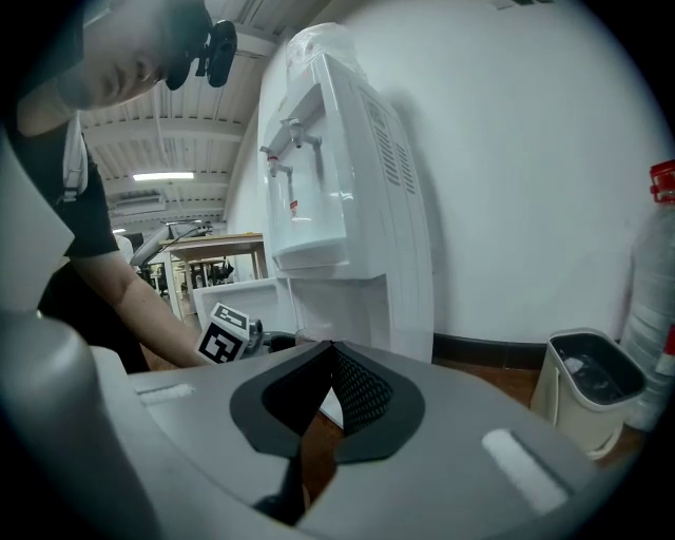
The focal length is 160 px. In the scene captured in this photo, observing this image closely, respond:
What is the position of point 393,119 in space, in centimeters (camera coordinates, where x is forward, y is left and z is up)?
(30.5, -14.8, 36.3)

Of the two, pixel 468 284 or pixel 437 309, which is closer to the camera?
pixel 468 284

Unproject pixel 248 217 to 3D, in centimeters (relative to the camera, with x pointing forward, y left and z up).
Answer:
(227.5, 135.5, 72.6)

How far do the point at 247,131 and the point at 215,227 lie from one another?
3.640m

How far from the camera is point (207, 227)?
1228 mm

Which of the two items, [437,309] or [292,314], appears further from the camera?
[437,309]

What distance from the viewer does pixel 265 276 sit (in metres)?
1.990

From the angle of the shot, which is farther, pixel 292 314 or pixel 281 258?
pixel 292 314

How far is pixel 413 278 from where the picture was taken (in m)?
0.280

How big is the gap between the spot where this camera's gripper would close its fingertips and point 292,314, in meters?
0.352

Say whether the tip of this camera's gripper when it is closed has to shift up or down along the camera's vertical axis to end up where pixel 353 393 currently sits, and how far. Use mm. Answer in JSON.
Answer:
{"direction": "down", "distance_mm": 22}

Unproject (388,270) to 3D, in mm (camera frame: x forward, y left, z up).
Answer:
(217, -75, -9)

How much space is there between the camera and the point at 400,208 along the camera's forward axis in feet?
0.847

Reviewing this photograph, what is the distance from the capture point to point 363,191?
0.612ft

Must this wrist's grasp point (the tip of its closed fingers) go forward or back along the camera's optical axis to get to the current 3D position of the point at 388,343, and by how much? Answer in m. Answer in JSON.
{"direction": "forward", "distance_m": 0.114}

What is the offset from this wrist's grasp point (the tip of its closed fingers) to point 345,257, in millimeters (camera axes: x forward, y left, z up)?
(101, -21, 61)

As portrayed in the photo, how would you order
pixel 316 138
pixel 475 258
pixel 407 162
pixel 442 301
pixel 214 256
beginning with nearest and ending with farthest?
pixel 316 138, pixel 407 162, pixel 475 258, pixel 442 301, pixel 214 256

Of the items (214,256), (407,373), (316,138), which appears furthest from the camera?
(214,256)

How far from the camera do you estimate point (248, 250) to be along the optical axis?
71.47 inches

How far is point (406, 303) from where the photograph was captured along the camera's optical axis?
0.253m

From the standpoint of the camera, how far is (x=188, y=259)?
1.538m

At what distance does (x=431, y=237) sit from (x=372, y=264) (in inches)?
16.42

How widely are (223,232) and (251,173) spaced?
3586 mm

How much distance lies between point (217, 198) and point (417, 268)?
19.247 ft

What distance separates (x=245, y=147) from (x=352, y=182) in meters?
3.172

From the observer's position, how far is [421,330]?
30.5 centimetres

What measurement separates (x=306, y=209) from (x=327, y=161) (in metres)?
0.100
